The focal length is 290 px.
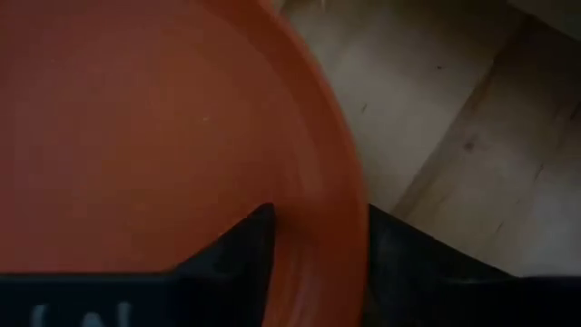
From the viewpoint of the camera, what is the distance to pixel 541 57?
0.093 metres

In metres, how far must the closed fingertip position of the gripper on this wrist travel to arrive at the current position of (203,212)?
0.044

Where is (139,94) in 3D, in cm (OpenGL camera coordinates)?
(-6.2, 2.9, -11.7)

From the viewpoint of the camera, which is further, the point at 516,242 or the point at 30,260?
the point at 30,260

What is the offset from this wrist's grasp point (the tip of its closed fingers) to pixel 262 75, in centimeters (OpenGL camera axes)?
(-2.1, 5.3, -0.1)

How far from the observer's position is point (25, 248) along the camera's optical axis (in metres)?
0.120

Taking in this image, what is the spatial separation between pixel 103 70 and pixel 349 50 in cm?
9.9

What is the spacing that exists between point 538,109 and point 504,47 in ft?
0.075

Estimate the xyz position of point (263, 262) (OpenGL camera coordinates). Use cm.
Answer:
(-0.8, -2.6, -8.1)

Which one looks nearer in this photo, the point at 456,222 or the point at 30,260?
the point at 456,222

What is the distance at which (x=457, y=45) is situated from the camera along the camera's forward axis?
0.319ft

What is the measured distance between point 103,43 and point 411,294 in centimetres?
14.3

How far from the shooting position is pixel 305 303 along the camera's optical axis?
0.104 meters

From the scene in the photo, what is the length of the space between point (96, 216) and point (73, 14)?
0.273 ft

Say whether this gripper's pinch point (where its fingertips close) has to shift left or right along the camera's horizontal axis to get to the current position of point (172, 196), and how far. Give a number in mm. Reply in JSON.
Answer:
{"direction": "left", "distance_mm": 57}

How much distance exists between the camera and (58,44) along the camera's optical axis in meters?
0.121

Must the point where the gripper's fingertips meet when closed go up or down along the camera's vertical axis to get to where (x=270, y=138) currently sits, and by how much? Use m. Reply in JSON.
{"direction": "up", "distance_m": 0.029}

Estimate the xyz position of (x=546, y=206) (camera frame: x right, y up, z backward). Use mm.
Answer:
(80, -13, -92)

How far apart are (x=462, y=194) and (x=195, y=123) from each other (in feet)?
0.323

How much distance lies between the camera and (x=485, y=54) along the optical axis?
0.315 ft

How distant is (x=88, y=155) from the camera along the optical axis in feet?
0.391

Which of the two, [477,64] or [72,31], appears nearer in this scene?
[477,64]

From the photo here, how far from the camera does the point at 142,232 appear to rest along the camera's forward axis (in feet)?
0.379

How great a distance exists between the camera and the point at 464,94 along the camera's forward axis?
9.7cm

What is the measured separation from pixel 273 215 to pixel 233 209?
0.076 feet
